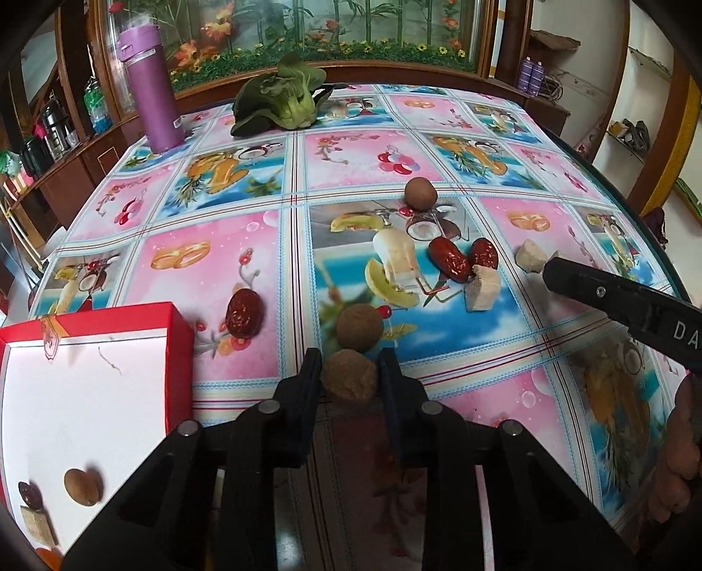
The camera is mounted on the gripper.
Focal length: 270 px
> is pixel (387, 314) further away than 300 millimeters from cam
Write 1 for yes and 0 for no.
0
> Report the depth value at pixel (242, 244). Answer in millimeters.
170 millimeters
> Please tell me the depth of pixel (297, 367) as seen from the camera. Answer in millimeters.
123 millimeters
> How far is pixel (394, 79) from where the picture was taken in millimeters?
880 millimeters
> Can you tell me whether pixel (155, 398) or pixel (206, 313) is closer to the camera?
pixel (155, 398)
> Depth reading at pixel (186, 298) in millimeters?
145 millimeters
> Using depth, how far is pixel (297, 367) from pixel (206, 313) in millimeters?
64 millimeters
